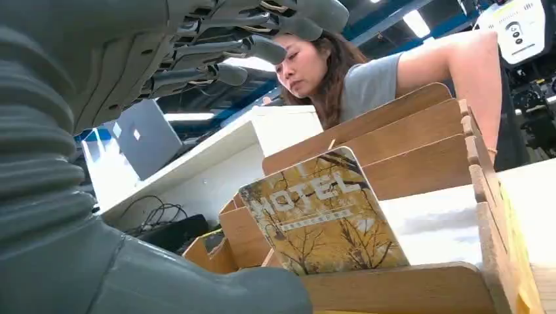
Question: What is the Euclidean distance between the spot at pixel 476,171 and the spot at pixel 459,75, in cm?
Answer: Somewhere around 50 centimetres.

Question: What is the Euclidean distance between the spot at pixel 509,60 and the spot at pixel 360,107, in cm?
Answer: Somewhere around 118 centimetres.

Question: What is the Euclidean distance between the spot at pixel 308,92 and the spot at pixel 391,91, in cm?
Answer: Somewhere around 21 centimetres.

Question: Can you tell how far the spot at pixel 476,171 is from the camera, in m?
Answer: I'd estimate 0.11 metres.

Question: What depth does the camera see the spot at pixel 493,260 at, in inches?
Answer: That's 3 inches.

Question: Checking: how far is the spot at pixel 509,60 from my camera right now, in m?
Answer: Around 1.33 metres.

